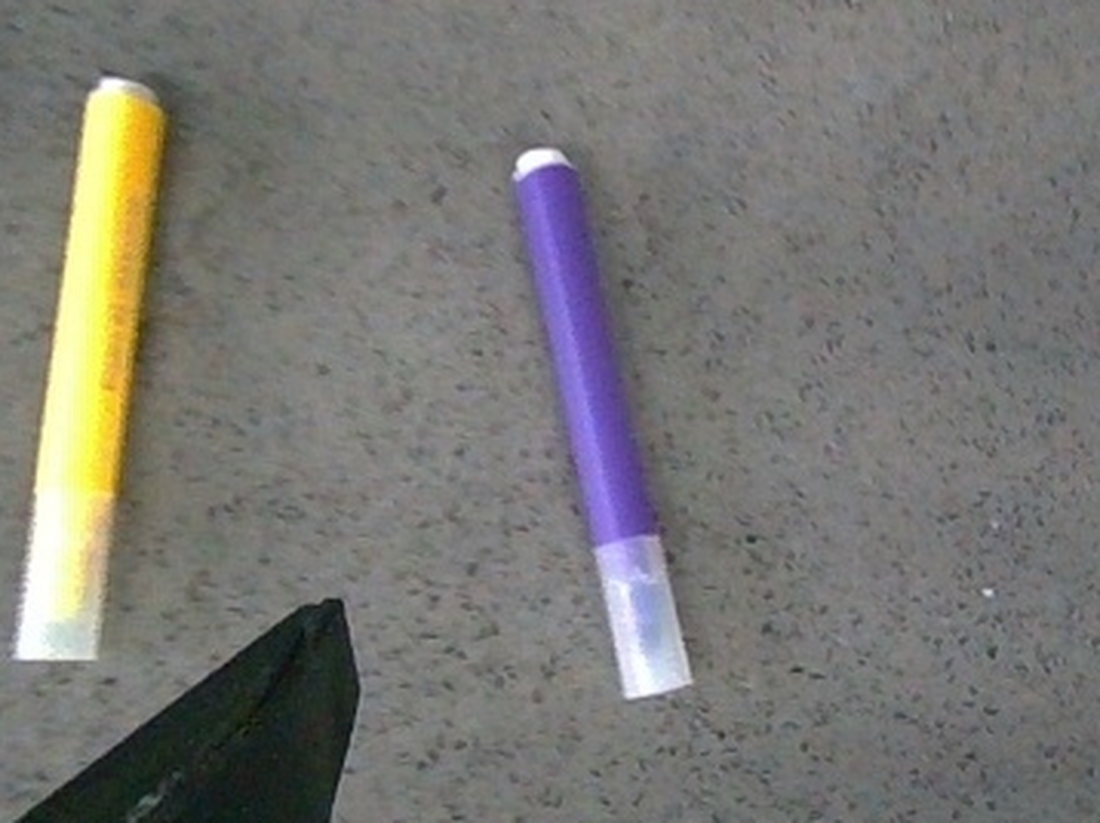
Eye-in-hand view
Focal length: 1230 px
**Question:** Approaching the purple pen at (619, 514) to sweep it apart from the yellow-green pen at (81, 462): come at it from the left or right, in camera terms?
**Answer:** Left.

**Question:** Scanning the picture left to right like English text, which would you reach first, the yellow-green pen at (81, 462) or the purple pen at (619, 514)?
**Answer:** The yellow-green pen.

